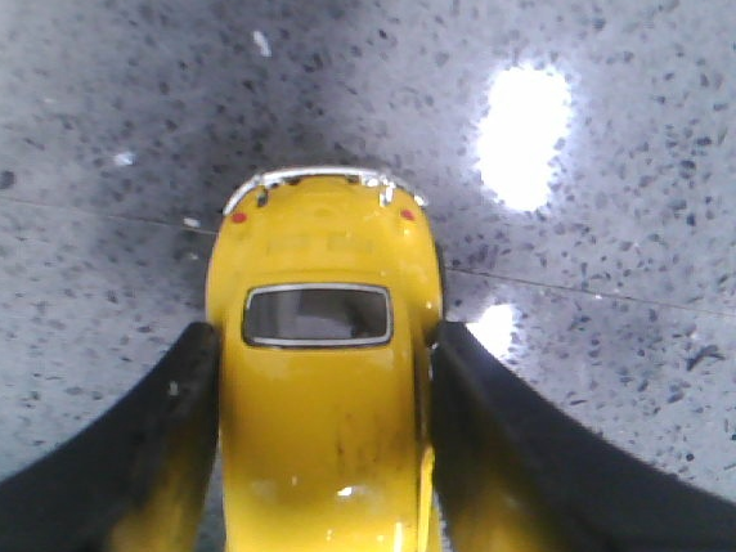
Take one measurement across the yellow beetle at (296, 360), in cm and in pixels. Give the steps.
Physical span ~ 3.3 cm
Endpoints: (221, 360), (427, 360)
Apparent span = 427 - 221 = 206 px
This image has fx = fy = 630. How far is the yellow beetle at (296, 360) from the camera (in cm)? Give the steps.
Depth = focal length * physical span / apparent span = 630 * 3.3 / 206 = 10.1 cm
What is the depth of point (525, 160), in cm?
13.0
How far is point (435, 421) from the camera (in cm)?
8.5
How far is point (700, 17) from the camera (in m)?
0.121
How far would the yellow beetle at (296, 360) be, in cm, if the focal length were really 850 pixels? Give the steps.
Depth = focal length * physical span / apparent span = 850 * 3.3 / 206 = 13.6 cm
